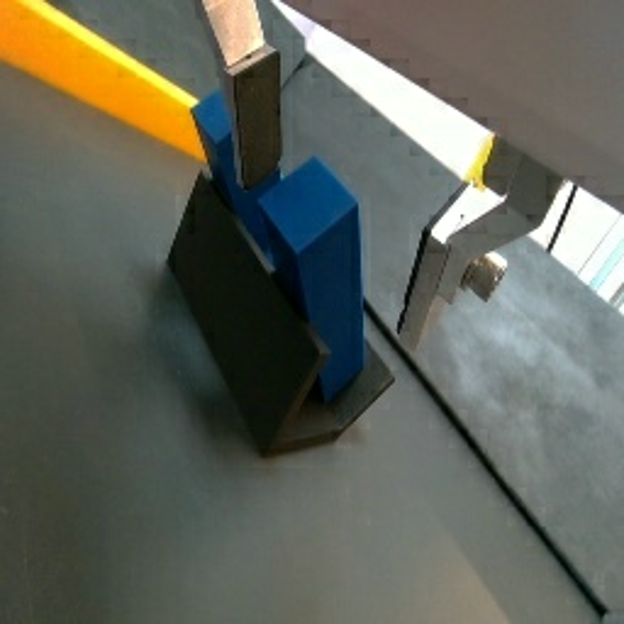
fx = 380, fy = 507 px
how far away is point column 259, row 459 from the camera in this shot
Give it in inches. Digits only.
6.8
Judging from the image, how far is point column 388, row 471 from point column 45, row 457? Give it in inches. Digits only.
7.0
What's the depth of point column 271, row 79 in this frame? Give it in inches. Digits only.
5.6
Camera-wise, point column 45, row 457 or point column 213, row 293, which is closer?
point column 45, row 457
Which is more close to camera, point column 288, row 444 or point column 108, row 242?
point column 288, row 444
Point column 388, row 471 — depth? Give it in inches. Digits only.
9.1
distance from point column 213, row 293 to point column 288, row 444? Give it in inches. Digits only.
2.9
